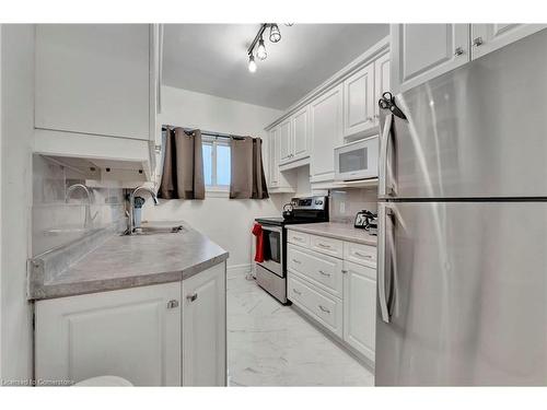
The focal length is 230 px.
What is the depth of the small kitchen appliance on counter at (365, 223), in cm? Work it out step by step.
Opposite edges: (369, 210), (369, 233)
Physical size ≈ 21.3 cm
Apparent size = 233 - 210 = 23 px
Distance from the camera = focal length × physical size / apparent size = 230 × 21.3 / 23 = 213.0 cm
